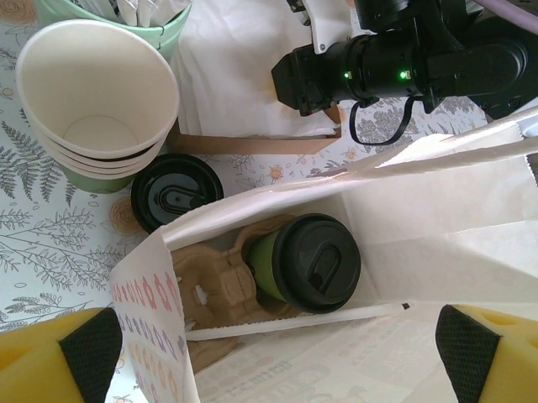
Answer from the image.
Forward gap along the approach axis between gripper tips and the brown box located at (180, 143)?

25.9 centimetres

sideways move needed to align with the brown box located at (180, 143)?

Left by 9.7 centimetres

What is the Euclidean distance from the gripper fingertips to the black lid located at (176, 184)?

27.6 centimetres

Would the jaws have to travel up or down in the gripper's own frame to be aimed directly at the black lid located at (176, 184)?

Down

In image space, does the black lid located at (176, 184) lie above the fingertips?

Yes

